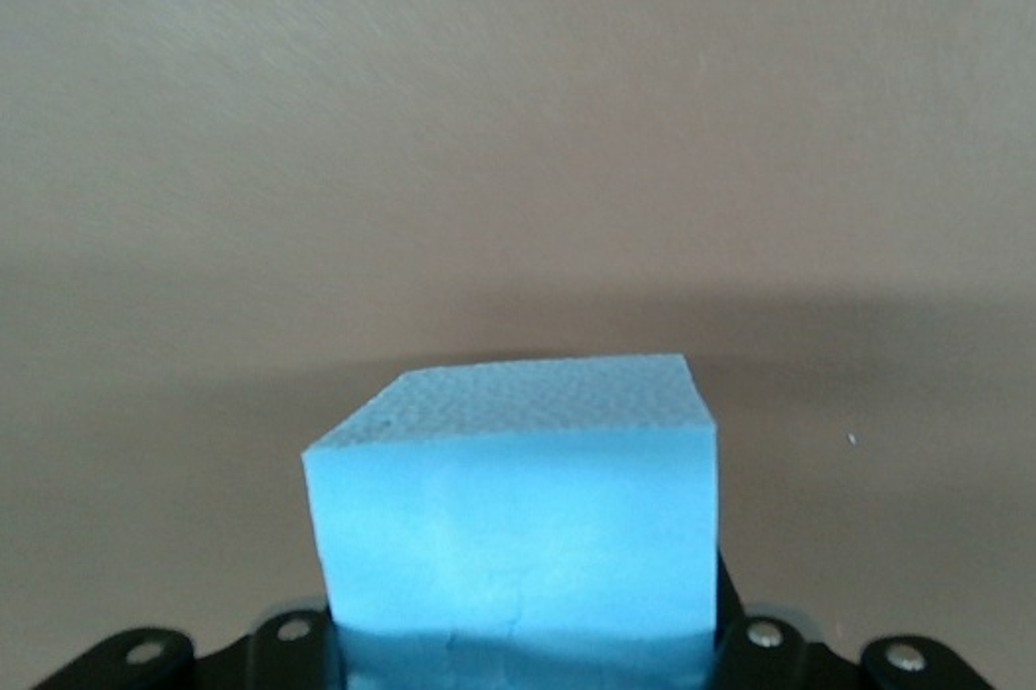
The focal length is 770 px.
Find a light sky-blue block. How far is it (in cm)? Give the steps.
Pixel: (514, 513)
Opposite edges: (323, 569), (715, 551)
Size in pixels = sqrt((715 - 323)**2 + (569 - 551)**2) = 392 px
Actual size ~ 5.8 cm
Distance = focal length * actual size / size in pixels = 770 * 5.8 / 392 = 11.4 cm
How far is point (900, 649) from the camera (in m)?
0.11
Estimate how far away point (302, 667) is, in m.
0.10
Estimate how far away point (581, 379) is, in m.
0.15
